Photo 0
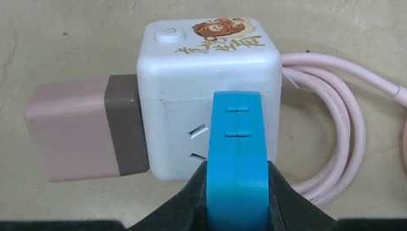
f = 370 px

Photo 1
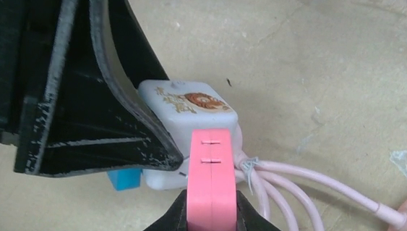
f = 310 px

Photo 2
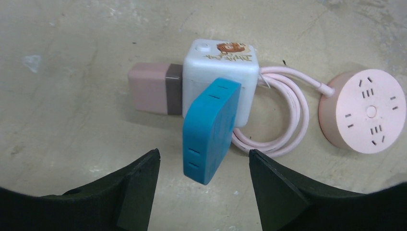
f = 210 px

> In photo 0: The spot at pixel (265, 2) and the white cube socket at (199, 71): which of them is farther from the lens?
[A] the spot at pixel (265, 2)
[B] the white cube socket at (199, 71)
A
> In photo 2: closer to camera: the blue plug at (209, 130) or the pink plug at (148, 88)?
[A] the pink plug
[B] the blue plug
B
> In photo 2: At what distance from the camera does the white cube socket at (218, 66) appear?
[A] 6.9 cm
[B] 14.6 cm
B
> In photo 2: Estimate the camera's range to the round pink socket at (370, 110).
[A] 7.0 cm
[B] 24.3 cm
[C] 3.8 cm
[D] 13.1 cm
B
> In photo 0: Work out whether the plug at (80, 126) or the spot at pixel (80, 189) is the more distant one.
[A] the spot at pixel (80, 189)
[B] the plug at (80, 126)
A
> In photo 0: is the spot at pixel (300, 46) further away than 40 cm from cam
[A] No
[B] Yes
A
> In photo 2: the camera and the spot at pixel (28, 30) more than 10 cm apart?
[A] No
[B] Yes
B
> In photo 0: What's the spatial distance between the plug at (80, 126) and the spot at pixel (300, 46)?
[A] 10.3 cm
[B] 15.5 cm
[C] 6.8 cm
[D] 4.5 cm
B
